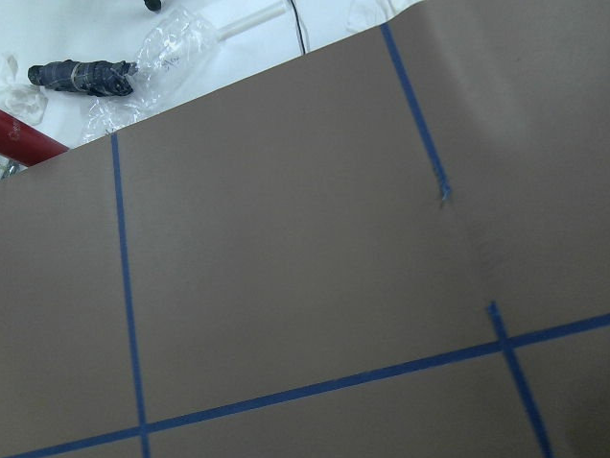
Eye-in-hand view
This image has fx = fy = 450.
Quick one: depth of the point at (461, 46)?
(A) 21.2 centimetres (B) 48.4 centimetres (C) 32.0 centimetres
B
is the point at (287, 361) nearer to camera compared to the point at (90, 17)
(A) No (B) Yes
B
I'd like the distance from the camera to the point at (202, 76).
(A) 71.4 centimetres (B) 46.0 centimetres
A
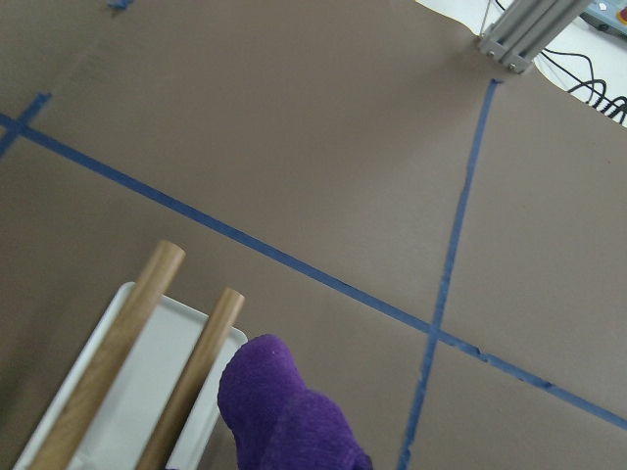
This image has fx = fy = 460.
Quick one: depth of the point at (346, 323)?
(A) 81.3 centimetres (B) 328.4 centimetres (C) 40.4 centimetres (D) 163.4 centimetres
C
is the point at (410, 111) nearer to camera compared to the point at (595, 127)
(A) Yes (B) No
A
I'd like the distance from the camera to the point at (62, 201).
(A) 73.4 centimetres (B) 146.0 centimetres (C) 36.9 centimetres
C
